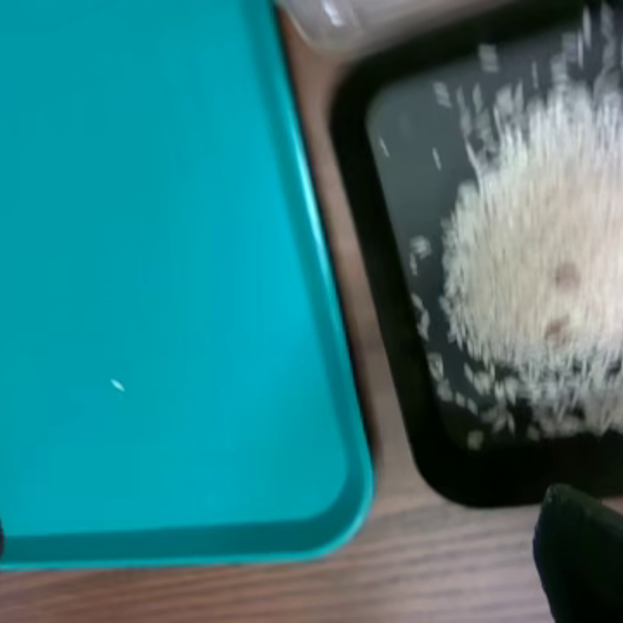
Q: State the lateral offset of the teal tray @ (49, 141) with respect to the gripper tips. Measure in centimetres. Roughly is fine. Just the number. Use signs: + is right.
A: -12
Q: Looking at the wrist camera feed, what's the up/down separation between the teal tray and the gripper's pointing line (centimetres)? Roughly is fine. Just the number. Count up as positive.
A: 3
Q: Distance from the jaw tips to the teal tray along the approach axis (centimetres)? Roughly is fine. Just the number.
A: 24
